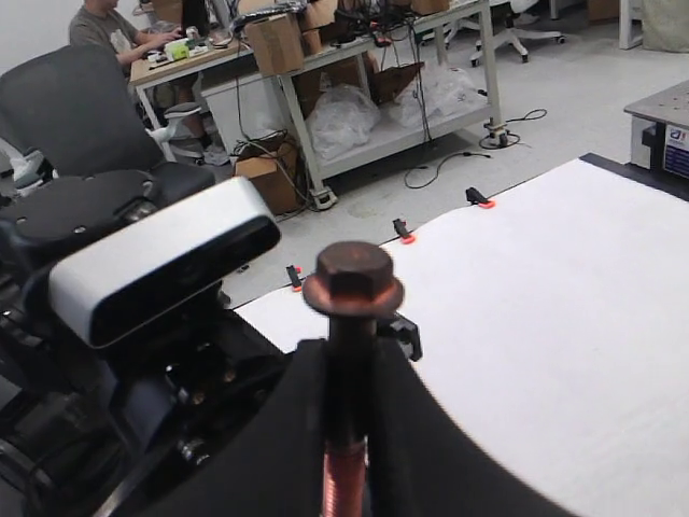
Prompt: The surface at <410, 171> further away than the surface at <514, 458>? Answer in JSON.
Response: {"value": true}

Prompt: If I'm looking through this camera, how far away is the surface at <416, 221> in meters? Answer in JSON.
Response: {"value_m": 2.38}

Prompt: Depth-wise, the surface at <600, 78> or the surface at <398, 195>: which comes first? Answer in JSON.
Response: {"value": "surface at <398, 195>"}

